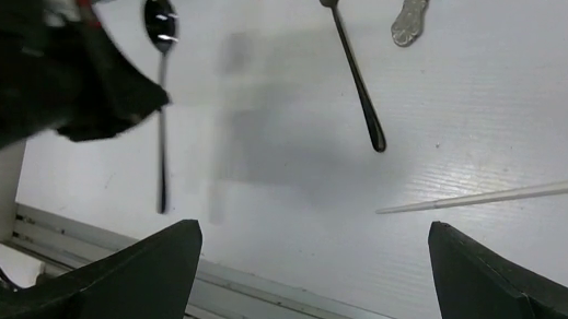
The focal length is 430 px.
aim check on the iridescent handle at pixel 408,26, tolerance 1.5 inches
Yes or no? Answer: No
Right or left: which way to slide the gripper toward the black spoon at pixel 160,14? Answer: left
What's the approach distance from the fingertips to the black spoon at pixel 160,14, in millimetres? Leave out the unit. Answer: 280
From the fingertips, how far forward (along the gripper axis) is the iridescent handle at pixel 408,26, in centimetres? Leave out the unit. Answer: 23.7
